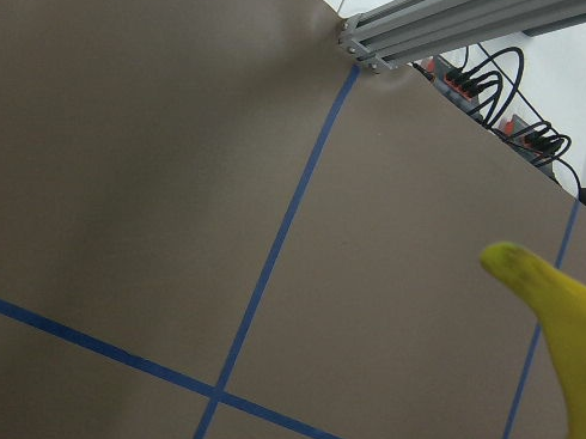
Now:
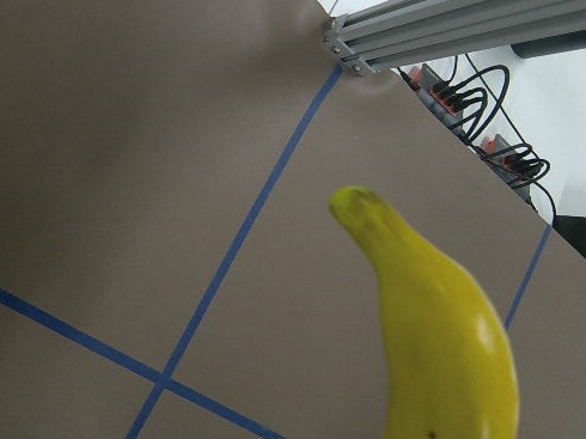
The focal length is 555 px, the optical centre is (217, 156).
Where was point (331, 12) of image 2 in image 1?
[340, 12]
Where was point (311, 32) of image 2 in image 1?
[325, 35]
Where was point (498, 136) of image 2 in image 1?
[515, 117]
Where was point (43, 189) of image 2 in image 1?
[83, 218]
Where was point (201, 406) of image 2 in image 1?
[256, 415]
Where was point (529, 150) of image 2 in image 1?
[548, 127]
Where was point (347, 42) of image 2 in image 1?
[361, 42]
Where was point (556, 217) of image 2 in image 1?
[581, 190]
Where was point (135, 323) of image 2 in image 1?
[185, 340]
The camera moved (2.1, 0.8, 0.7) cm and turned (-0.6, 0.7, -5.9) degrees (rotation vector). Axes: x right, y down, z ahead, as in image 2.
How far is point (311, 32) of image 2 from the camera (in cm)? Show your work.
Same point in image 1: (325, 35)
Lens distortion: small
Corrected for the turn = (325, 35) rotated by (0.6, -0.7, 5.9) degrees = (330, 41)
Parallax in x = 330 - 311 = 19 px
Pixels from centre = 330 - 217 = 113 px
Depth = (focal length * move right - pixels from centre * move ahead) / parallax = (555 * 2.1 - 113 * 0.7) / 19 = (1165.5 - 79.1) / 19 = 1086.4 / 19 = 57.2 cm
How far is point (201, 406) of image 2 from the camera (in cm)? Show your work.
Same point in image 1: (256, 415)
Lens distortion: small
Corrected for the turn = (256, 415) rotated by (0.6, -0.7, 5.9) degrees = (223, 410)
Parallax in x = 223 - 201 = 22 px
Pixels from centre = 223 - 217 = 6 px
Depth = (focal length * move right - pixels from centre * move ahead) / parallax = (555 * 2.1 - 6 * 0.7) / 22 = (1165.5 - 4.2) / 22 = 1161.3 / 22 = 52.8 cm
